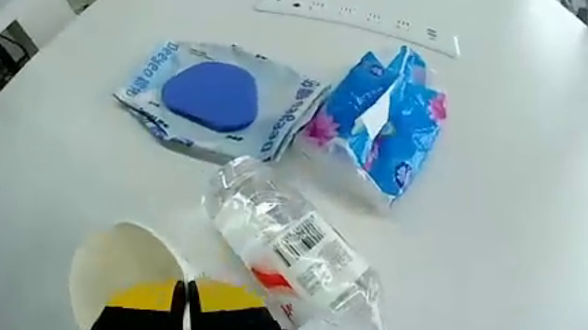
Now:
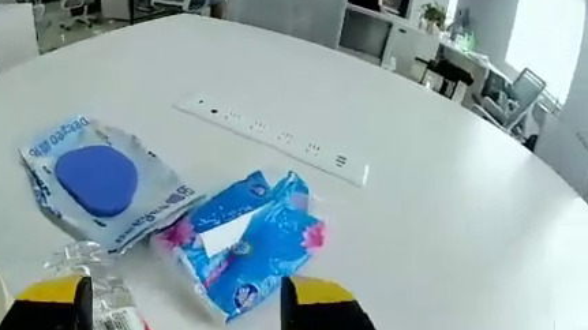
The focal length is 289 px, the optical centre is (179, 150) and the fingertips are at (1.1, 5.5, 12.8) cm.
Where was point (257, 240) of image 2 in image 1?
[397, 119]
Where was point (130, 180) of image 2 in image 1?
[249, 87]
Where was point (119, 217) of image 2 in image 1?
[252, 127]
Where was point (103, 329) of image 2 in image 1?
[297, 241]
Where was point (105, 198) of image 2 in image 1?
[231, 112]
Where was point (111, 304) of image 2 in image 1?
[293, 215]
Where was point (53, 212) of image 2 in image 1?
[181, 141]
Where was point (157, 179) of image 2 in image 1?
[276, 79]
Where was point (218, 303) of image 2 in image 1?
[382, 187]
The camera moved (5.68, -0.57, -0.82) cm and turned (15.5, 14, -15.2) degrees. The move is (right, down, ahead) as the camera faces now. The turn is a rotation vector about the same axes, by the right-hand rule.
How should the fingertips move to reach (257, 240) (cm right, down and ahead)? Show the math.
Same point in image 1: (397, 119)
Lens distortion: too large to triangulate
Depth ≈ 22.2 cm
Right of the camera ≈ 6.4 cm
Down from the camera ≈ 7.4 cm
Offset = (right, down, depth) - fingertips = (6.4, 7.4, 22.2) - (1.1, 5.5, 12.8) = (5.3, 1.9, 9.4) cm
Would closing now pinch that exact spot? no
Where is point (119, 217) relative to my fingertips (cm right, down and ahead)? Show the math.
Same point in image 1: (252, 127)
Lens distortion: too large to triangulate
Depth ≈ 27.0 cm
Right of the camera ≈ -5.8 cm
Down from the camera ≈ 6.5 cm
Offset = (right, down, depth) - fingertips = (-5.8, 6.5, 27.0) - (1.1, 5.5, 12.8) = (-6.9, 1.0, 14.2) cm
Would closing now pinch that exact spot? no
